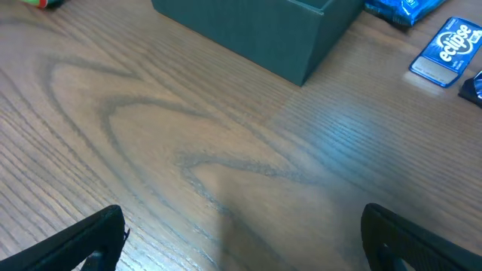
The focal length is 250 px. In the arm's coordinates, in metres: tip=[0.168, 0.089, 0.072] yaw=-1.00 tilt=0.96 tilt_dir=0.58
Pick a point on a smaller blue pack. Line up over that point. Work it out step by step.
Smaller blue pack: pixel (442, 61)
Going straight down, the gripper lands at: (240, 247)
Gap right in the picture ≈ 0.186 m
Gap up in the picture ≈ 0.154 m
Picture right, in the arm's axes = (cos(yaw), sin(yaw)) = (cos(-1.00), sin(-1.00)) = (0.540, -0.841)
Picture up, in the arm's axes = (-sin(yaw), cos(yaw)) = (0.841, 0.540)
Move = gap right × picture right + gap up × picture up = 0.186 × (0.540, -0.841) + 0.154 × (0.841, 0.540) = (0.230, -0.073) m
Target = tip + move = (0.168, 0.089) + (0.230, -0.073) = (0.398, 0.016) m
Distance to move = √(0.230² + (-0.073)²) = 0.241 m
Lined up before moving (within 0.02 m)? 0.241 ≥ 0.02, so no
